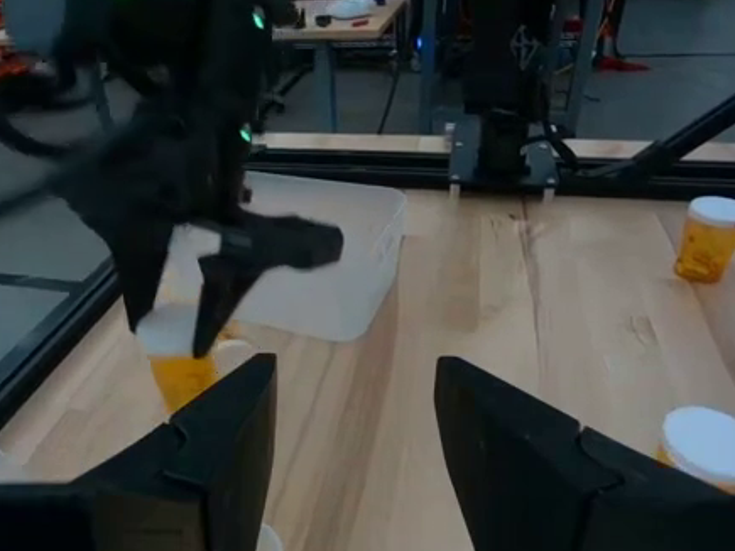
Depth of the point at (722,347) from the viewer?
Answer:
approximately 45.2 centimeters
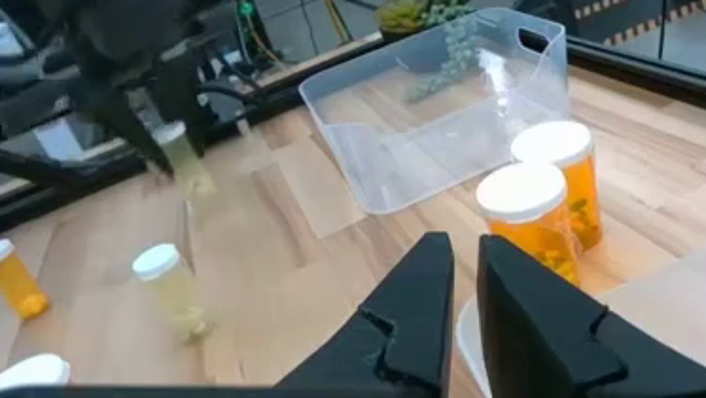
Depth of the point at (279,332) from the viewer?
Answer:
approximately 37.9 centimeters
